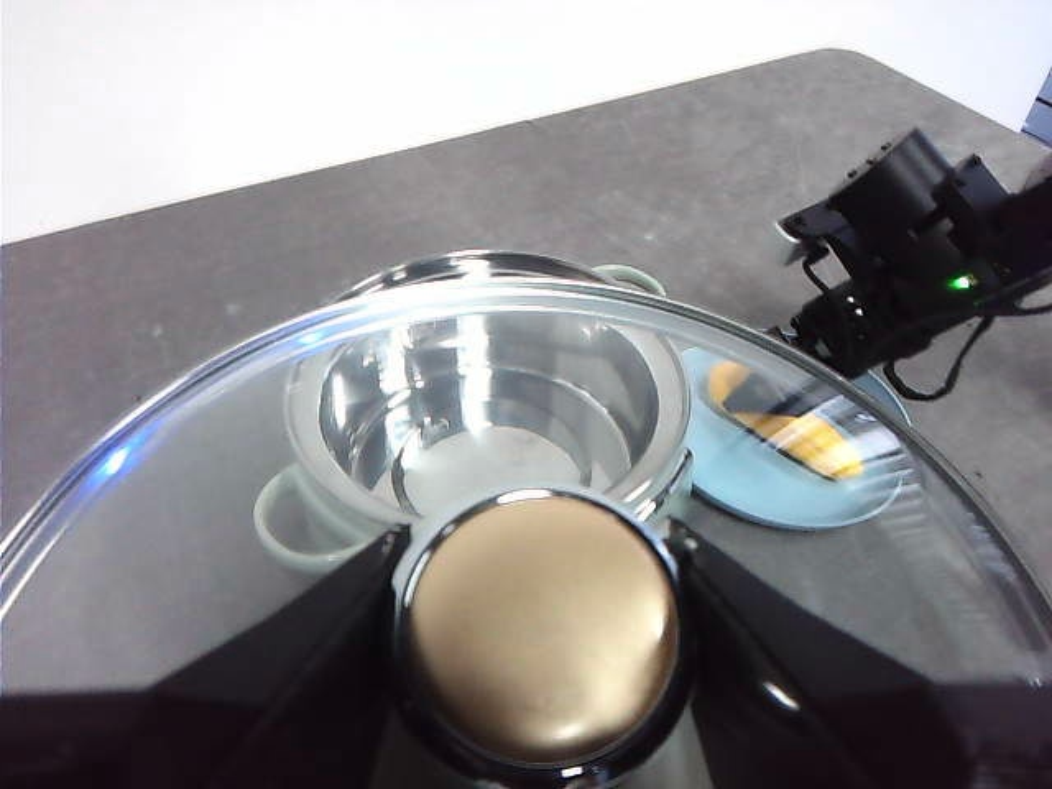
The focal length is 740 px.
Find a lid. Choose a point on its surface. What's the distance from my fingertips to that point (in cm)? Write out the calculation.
Where the fingertips would meet: pixel (537, 546), depth ≈ 13.3 cm
Lid: pixel (188, 543), depth ≈ 49.3 cm
Ahead = object depth - fingertip depth = 49.3 - 13.3 = 36.0 cm
Right of the fingertips ≈ -23.0 cm
Down from the fingertips ≈ 7.0 cm
Distance = sqrt(ahead^2 + right^2 + down^2) = sqrt(36.0^2 + (-23.0)^2 + 7.0^2) = 43.3 cm
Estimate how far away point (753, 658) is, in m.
0.09
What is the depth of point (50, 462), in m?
0.55
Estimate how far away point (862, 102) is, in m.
0.98
